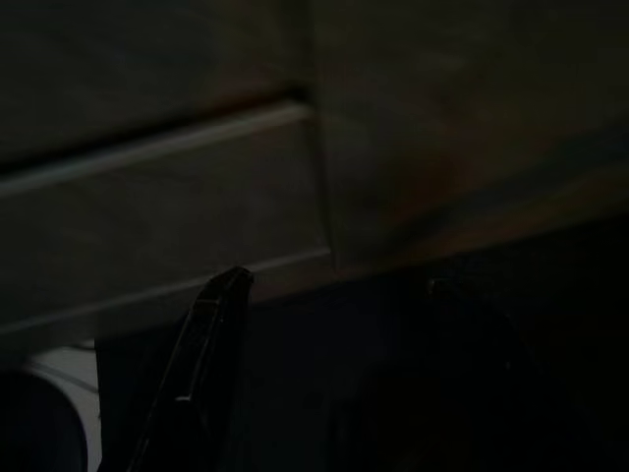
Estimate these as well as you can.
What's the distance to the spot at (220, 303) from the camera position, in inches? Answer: 3.4 in or so.
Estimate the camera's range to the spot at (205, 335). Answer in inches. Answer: That's 3.0 in.
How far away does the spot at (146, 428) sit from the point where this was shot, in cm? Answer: That's 6.3 cm.
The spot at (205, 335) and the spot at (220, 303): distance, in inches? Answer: Somewhere around 0.4 in.
